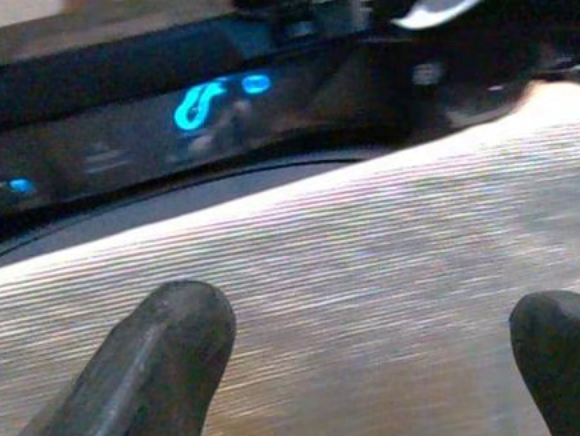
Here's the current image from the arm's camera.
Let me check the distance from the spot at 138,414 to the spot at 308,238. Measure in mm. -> 101 mm.
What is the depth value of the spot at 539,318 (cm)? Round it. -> 9 cm.
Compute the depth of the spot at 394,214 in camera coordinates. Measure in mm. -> 164 mm.
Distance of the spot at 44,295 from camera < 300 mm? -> Yes.
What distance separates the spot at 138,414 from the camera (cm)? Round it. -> 6 cm.
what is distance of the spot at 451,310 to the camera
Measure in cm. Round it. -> 18 cm.
